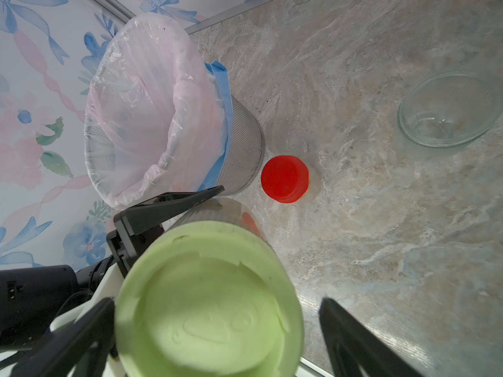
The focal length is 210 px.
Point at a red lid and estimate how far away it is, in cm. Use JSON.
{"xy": [284, 176], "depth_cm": 32.5}
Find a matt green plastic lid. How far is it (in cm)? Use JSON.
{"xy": [209, 317], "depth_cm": 8.8}
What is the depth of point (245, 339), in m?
0.089
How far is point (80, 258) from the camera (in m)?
0.655
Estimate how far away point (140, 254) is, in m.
0.170
